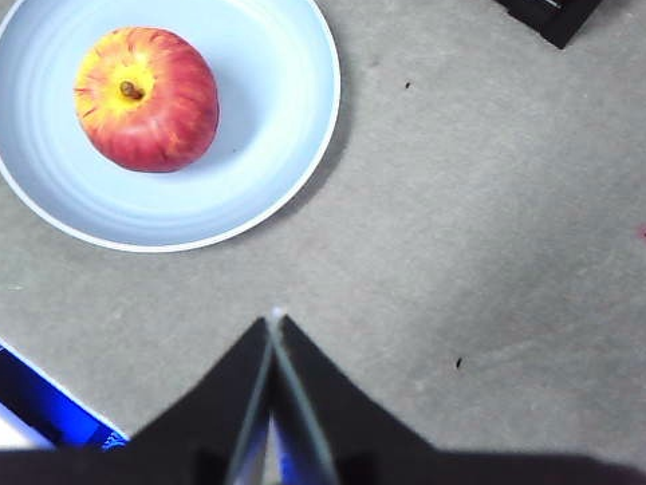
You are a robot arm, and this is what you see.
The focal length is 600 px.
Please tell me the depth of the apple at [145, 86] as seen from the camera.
Somewhere near 11.4 in.
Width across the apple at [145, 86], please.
Just about 2.7 in.
